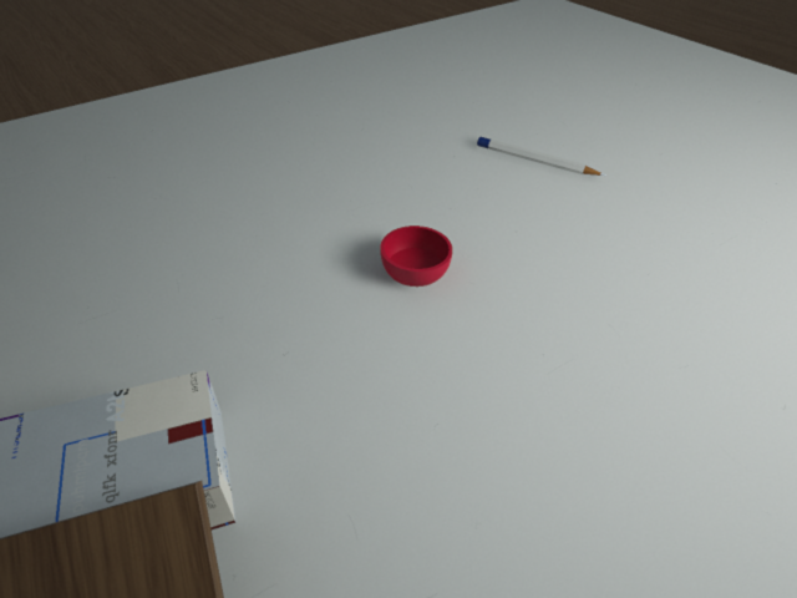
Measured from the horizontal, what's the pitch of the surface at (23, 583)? 32 deg
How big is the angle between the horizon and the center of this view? 44 deg
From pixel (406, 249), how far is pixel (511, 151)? 0.184 metres
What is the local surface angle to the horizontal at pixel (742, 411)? 0 deg
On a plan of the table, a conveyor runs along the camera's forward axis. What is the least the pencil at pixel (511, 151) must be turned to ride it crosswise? 28 deg
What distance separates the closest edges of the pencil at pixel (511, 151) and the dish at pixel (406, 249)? 0.169 metres
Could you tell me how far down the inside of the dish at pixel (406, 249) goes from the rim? 0.017 metres
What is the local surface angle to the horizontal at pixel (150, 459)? 0 deg
